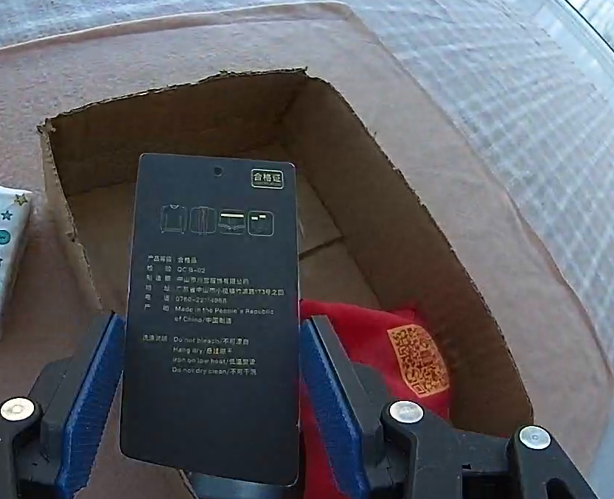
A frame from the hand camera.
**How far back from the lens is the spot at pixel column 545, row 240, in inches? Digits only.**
16.2

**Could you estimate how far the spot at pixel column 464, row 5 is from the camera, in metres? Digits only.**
0.654

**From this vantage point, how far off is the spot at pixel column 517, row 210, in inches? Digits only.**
15.8

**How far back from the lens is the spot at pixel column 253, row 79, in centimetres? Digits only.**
23.9

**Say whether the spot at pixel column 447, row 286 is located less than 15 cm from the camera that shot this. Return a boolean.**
false

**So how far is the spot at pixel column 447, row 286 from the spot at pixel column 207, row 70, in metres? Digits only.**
0.229

